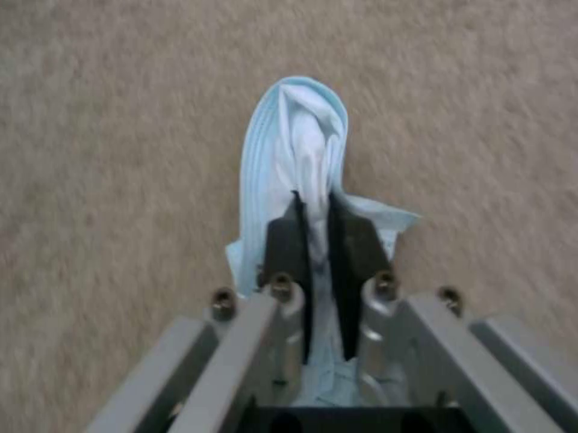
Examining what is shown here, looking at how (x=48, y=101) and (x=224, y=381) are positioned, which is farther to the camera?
(x=48, y=101)

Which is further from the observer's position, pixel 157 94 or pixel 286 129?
pixel 157 94

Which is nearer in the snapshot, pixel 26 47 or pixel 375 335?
pixel 375 335

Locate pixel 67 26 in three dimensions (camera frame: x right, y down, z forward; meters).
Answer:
(-0.149, -0.095, 0.195)

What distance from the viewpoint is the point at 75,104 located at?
0.181 m

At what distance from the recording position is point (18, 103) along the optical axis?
0.609 ft

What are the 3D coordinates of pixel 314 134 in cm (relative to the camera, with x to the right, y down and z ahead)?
(1.1, -2.8, 13.2)

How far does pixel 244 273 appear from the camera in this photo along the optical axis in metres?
0.129

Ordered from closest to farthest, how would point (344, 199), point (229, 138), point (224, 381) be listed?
1. point (224, 381)
2. point (344, 199)
3. point (229, 138)

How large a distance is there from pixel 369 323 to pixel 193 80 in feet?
0.486

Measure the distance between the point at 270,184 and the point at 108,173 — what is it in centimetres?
10.1

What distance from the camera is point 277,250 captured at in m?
0.102

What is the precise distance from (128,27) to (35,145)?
7.9 centimetres

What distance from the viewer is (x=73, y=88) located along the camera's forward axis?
0.184 m

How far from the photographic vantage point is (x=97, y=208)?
162mm

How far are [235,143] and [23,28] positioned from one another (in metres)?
0.166

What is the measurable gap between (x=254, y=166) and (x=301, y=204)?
0.030 m

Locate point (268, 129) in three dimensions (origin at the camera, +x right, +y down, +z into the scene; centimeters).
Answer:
(-1.0, -3.2, 14.2)

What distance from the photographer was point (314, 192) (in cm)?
12.6

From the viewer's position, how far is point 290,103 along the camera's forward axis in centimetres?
14.0

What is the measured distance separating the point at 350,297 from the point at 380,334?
13 mm

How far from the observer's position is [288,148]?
134mm

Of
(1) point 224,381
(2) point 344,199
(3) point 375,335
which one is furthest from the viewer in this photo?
(2) point 344,199
